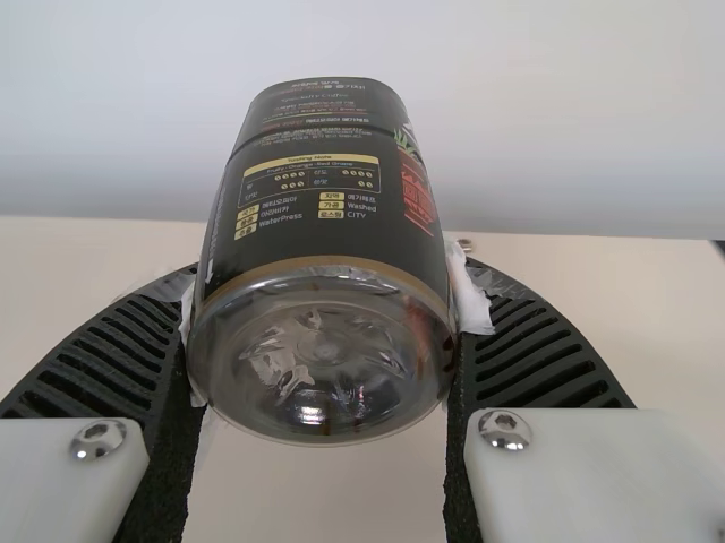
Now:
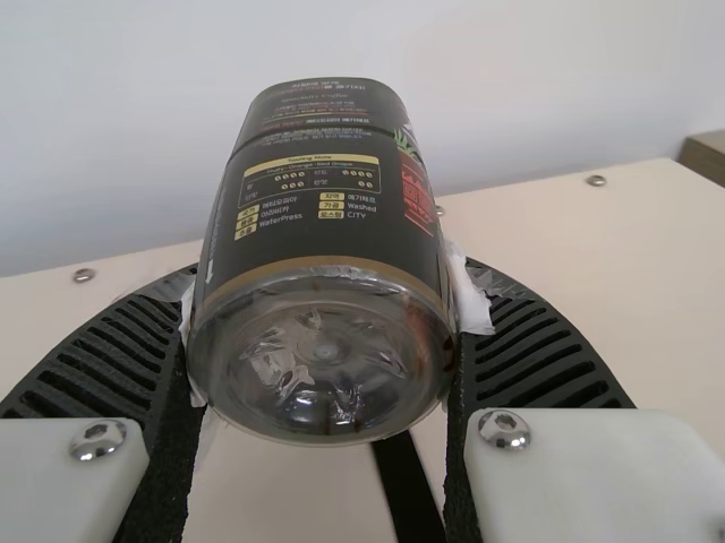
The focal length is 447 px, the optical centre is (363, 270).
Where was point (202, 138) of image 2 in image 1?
[599, 131]
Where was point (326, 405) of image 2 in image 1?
moved
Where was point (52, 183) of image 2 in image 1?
[434, 150]
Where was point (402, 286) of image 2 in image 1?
moved
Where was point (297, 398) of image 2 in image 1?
moved
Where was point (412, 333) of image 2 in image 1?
moved
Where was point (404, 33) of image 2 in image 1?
out of view
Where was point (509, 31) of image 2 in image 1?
out of view
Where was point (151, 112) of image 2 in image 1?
[562, 95]
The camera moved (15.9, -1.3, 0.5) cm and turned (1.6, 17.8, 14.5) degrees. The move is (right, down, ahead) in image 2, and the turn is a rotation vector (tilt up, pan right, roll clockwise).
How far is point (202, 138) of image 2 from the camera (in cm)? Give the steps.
Match in image 1: (599, 131)
Lens distortion: small
With the camera's turn undone = (599, 131) rotated by (-1.6, -17.8, -14.5) degrees = (407, 124)
Parallax in x = 407 - 202 = 205 px
Pixels from centre = 407 - 363 = 44 px
Depth = (focal length * move right - pixels from centre * move ahead) / parallax = (447 * 15.9 - 44 * 0.5) / 205 = (7107.3 - 22) / 205 = 7085.3 / 205 = 34.6 cm
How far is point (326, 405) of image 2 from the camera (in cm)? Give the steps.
Match in image 1: it moved, so can't triangulate
Estimated depth ≈ 9.5 cm
